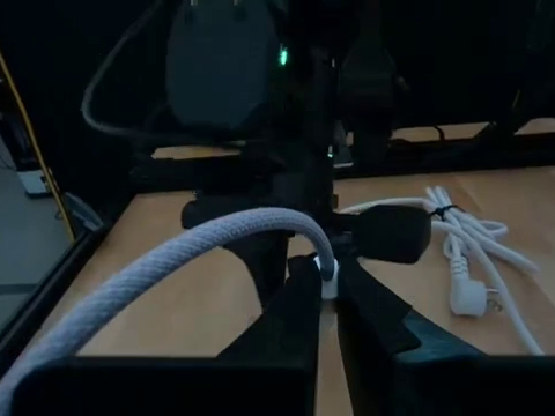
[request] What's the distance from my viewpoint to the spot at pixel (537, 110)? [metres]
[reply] 0.510
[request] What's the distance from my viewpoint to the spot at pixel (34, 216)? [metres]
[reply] 2.418
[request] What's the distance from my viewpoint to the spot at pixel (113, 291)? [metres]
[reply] 0.069
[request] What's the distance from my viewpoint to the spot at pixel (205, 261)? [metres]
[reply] 0.425
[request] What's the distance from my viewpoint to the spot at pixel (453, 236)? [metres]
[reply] 0.369
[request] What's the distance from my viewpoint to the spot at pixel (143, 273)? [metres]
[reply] 0.071
